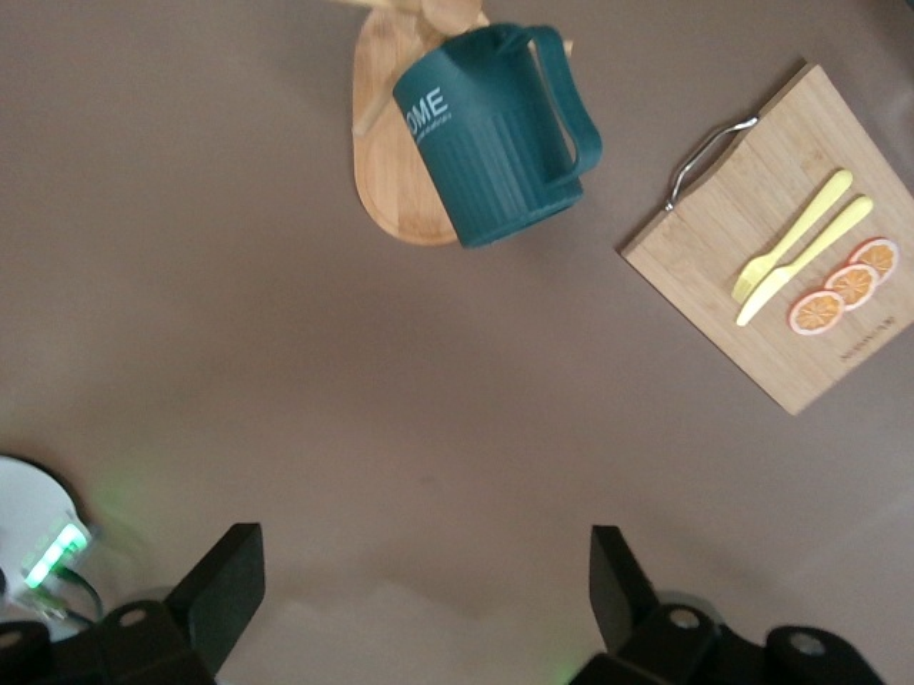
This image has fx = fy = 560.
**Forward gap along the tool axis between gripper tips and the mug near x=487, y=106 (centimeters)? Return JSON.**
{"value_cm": 13.2}

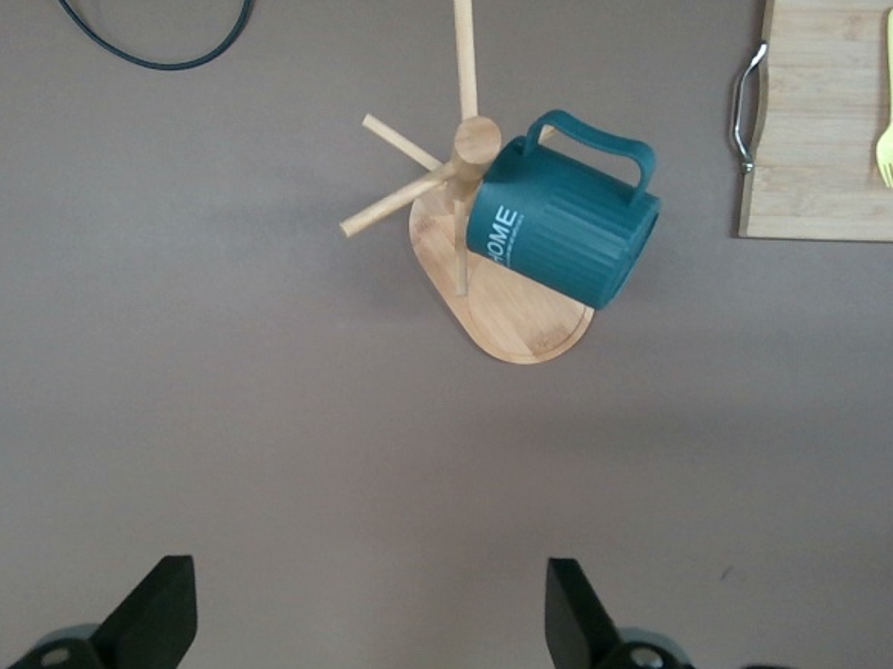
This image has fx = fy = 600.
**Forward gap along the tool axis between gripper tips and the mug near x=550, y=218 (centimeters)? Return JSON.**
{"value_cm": 20.1}

